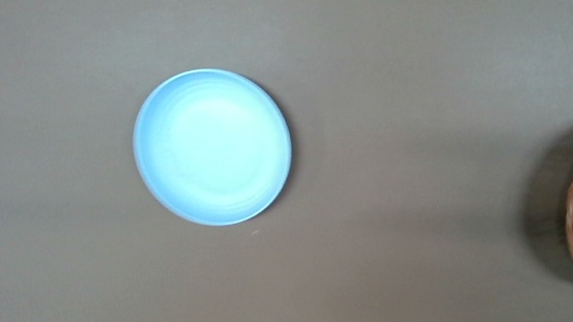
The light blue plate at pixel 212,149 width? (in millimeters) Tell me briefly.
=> In reality, the light blue plate at pixel 212,149 is 204 mm wide.
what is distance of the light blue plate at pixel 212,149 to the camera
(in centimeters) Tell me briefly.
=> Looking through the camera, the light blue plate at pixel 212,149 is about 53.2 cm away.
